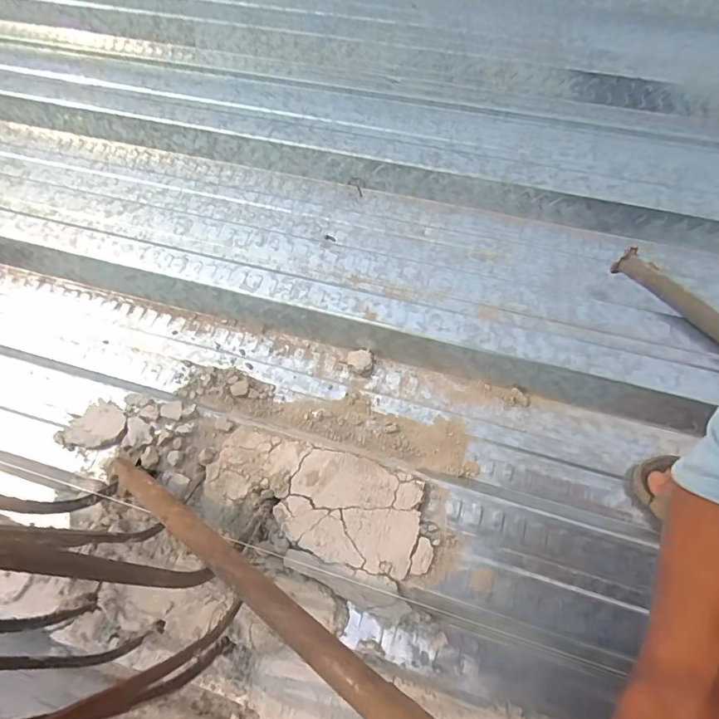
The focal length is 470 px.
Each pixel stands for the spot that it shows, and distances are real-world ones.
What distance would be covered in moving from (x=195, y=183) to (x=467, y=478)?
29.06 inches

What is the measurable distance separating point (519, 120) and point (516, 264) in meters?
0.321

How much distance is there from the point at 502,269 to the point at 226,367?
1.579 feet

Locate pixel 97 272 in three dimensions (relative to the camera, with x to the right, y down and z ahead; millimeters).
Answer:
(-446, -148, 793)

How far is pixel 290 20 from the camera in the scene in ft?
3.352

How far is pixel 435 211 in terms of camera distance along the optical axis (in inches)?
33.34

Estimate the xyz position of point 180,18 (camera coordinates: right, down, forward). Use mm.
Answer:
(-412, -785, 1073)

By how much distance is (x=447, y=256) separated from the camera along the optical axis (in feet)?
2.634

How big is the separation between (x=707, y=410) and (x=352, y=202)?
64.6 cm

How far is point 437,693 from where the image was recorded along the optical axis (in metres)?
0.534

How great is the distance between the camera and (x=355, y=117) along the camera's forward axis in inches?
34.85

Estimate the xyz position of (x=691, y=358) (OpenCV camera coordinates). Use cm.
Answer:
(46.3, -0.2, 65.0)

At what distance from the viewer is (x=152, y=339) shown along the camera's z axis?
2.535ft

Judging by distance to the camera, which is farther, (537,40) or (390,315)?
(537,40)

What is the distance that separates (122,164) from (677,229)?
1034mm

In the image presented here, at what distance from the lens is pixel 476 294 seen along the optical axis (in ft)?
2.321

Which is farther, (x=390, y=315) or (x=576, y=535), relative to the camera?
(x=390, y=315)

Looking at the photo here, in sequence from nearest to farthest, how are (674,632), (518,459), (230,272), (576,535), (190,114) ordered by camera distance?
(674,632), (576,535), (518,459), (230,272), (190,114)

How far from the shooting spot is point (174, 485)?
593 mm

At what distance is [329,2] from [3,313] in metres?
0.943

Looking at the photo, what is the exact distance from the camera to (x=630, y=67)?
35.71 inches

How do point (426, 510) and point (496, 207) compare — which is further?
point (496, 207)

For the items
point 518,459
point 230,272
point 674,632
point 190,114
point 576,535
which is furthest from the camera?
point 190,114
